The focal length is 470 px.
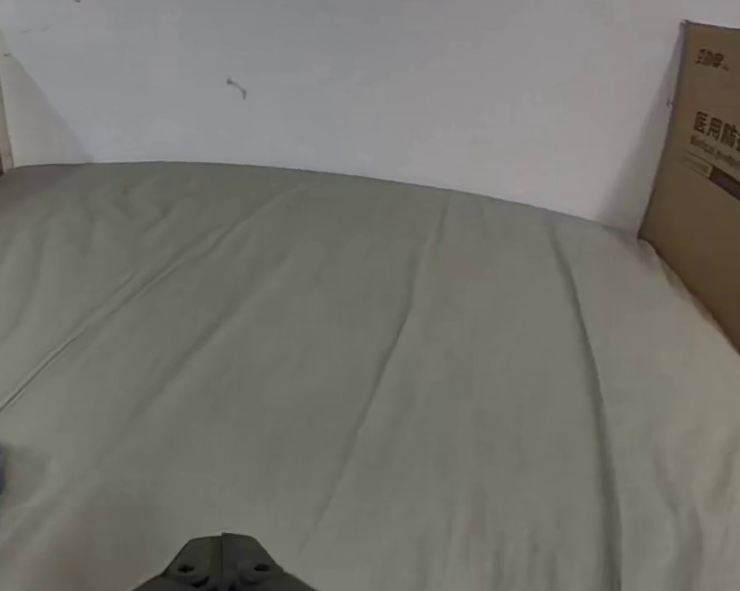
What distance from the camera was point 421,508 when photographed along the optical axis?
30.2 centimetres

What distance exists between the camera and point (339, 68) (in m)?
0.87

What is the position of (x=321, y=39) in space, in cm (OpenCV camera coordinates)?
(-6.3, -49.6, 84.0)

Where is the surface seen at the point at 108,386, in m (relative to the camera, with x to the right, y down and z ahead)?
(-0.212, 0.074, 0.338)

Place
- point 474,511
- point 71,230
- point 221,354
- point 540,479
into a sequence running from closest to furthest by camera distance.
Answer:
point 474,511, point 540,479, point 221,354, point 71,230

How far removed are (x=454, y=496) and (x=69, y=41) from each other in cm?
108.4

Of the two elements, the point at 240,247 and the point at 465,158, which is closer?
the point at 240,247

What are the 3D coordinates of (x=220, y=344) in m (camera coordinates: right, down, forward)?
(-0.135, 0.044, 0.412)

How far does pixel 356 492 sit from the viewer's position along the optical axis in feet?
0.99

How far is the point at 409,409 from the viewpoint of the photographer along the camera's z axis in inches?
15.12

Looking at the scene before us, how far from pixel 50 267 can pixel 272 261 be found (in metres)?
0.28

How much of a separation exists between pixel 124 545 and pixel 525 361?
1.316 ft

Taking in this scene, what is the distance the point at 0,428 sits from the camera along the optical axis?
10.64 inches

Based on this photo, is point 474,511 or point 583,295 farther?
point 583,295

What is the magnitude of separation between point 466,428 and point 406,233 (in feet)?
1.27

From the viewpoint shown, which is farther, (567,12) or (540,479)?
(567,12)

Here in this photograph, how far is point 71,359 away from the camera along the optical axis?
35.6 cm

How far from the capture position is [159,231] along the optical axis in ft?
1.99

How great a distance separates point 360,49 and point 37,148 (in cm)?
77.6

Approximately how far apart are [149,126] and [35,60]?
0.33 m

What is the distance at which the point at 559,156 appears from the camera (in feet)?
3.14

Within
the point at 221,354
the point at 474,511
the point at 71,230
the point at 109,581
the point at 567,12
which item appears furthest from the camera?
the point at 567,12

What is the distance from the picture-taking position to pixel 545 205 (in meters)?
1.02
